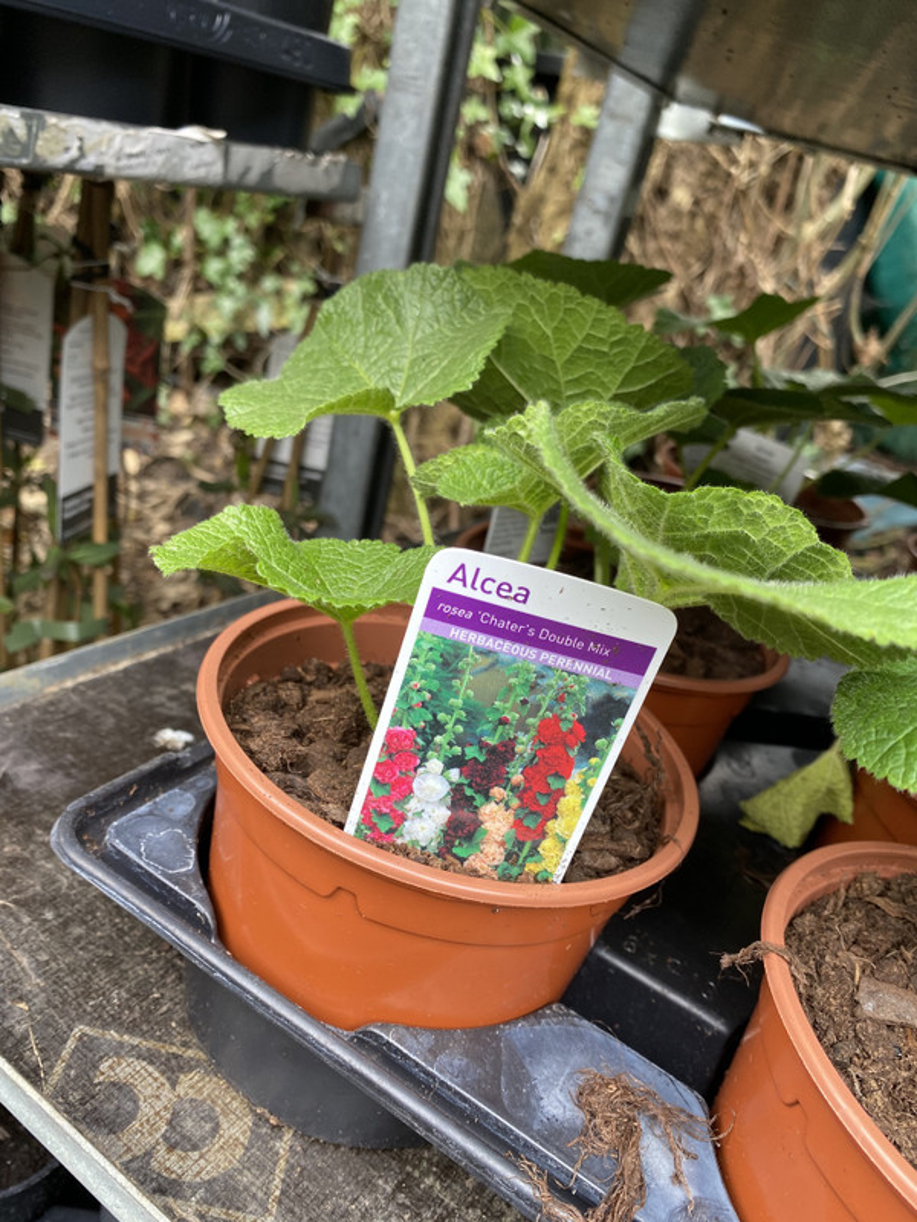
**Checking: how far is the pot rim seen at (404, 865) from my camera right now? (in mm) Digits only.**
309

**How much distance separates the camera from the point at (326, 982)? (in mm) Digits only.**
344

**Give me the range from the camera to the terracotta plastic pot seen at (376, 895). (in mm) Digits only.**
322

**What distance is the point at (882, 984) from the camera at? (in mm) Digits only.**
333

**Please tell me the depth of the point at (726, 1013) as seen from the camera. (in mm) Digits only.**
377

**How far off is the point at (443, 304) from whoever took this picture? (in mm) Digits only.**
400

